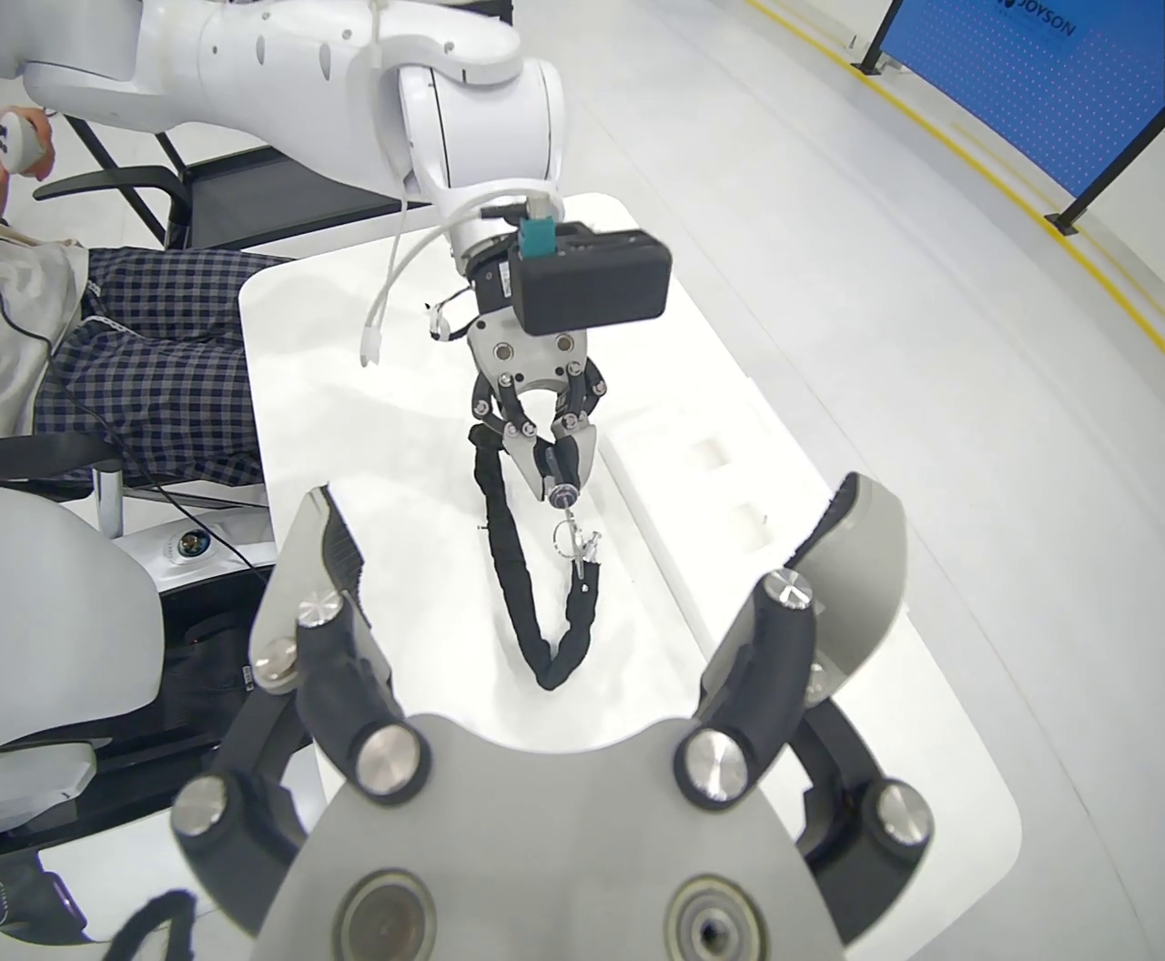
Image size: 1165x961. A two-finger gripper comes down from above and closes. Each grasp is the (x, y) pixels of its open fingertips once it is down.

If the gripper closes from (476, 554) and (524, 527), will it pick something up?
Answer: No

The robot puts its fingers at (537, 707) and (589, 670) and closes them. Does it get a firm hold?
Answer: No

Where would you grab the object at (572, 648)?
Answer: [[491, 601], [543, 575]]

